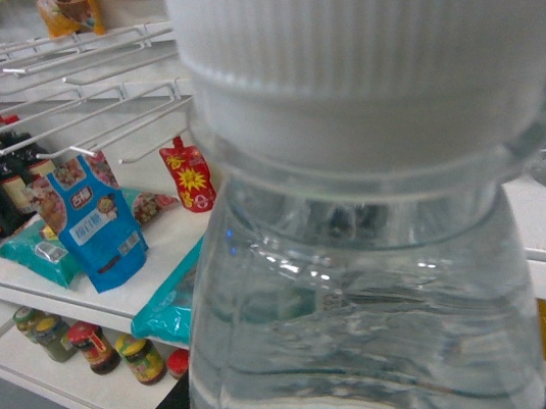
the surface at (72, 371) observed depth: 101.5 centimeters
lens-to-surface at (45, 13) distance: 76.0 centimeters
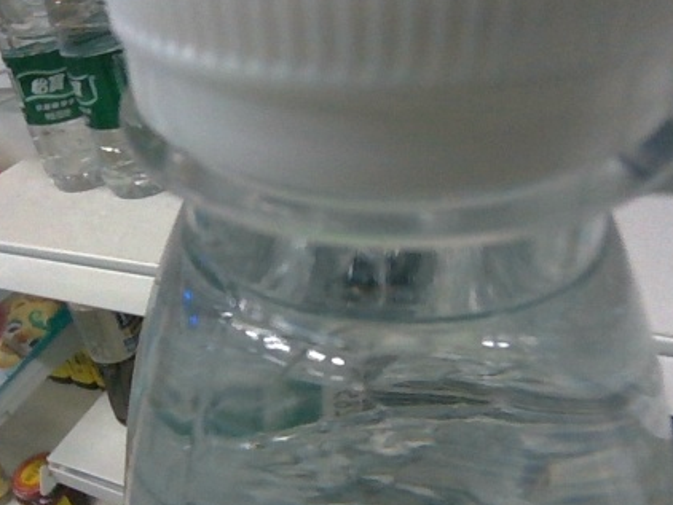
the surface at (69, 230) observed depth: 48.0 centimeters
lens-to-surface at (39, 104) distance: 48.8 centimeters
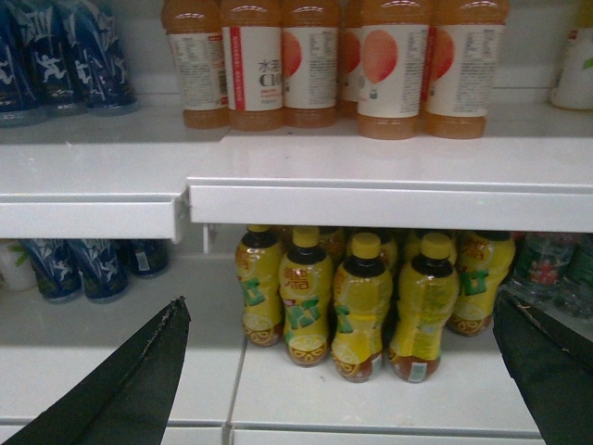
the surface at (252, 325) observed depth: 51.7 centimeters
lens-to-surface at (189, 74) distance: 43.0 centimeters
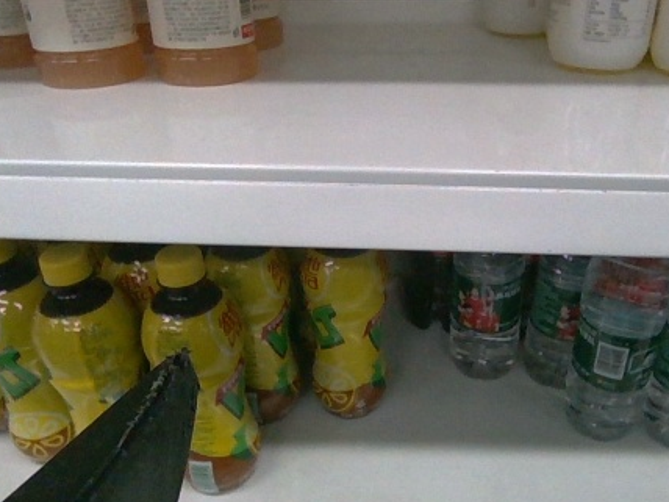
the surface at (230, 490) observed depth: 50.3 centimeters
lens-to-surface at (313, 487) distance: 50.1 centimeters
